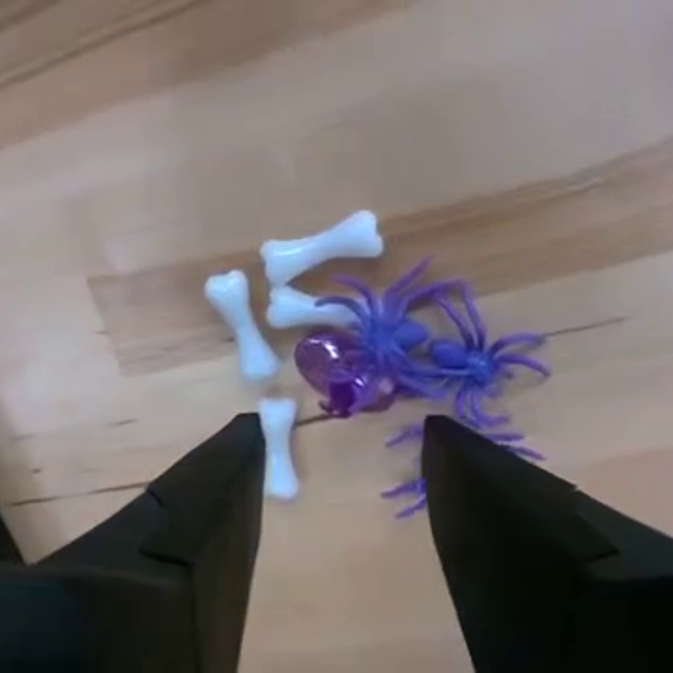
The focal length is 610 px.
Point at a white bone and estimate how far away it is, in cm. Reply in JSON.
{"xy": [352, 240], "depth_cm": 12.2}
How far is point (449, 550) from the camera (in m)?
0.090
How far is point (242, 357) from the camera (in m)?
0.134
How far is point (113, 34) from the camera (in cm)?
11.7
